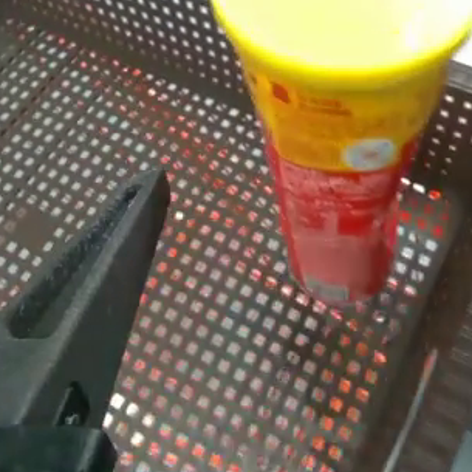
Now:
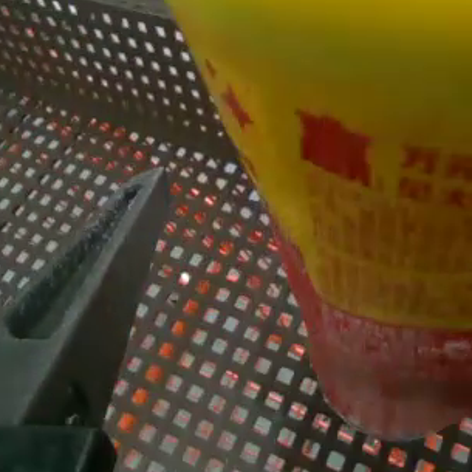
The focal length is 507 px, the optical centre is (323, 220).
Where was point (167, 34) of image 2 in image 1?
[181, 2]
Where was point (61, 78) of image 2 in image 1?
[93, 26]
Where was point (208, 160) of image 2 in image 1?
[204, 99]
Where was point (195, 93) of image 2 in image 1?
[200, 49]
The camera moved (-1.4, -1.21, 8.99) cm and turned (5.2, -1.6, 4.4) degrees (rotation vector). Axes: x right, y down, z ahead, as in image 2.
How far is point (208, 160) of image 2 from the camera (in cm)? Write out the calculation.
Same point in image 1: (204, 99)
Lens distortion: small
Corrected for the turn = (204, 99) rotated by (-5.2, 1.6, -4.4) degrees = (214, 156)
Shift in x = 214 − 208 = 6 px, too small to triangulate
Depth by eye ≈ 30.0 cm
